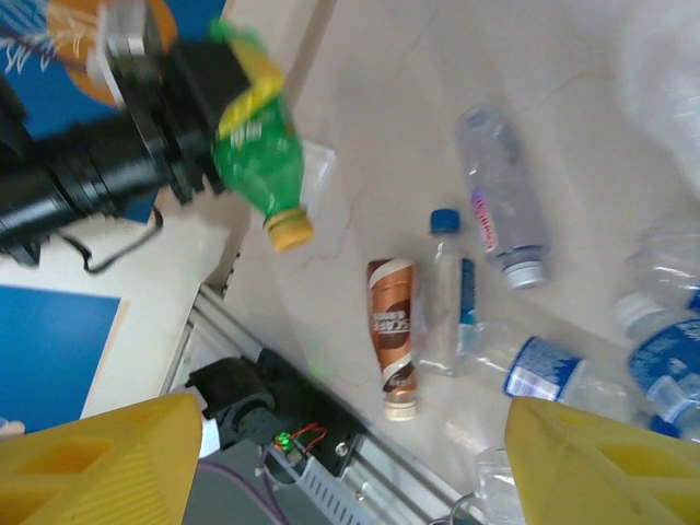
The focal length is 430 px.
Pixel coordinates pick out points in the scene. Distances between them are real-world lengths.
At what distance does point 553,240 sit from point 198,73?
12.71 inches

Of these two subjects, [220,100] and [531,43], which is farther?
[531,43]

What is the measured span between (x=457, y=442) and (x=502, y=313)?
133 mm

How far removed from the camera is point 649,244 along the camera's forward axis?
30.5 cm

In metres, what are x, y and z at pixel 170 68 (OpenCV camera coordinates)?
(-0.107, -0.116, 0.255)

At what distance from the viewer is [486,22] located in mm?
481

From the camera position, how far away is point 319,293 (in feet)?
1.870

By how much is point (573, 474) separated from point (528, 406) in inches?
0.67

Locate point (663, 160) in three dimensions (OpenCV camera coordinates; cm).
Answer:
(25.8, -8.4, 34.8)

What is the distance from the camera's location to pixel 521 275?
1.198 ft

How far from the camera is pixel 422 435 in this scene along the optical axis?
1.440 ft

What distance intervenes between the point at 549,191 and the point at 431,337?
0.579 feet

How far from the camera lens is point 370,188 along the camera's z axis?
1.792 feet

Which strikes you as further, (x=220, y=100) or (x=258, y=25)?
(x=258, y=25)

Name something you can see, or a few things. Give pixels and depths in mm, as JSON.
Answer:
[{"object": "brown bottle", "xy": [395, 335], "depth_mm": 422}]

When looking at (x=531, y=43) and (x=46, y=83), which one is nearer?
(x=531, y=43)

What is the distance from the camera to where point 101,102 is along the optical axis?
1.826 ft

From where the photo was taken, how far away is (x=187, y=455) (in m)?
0.088
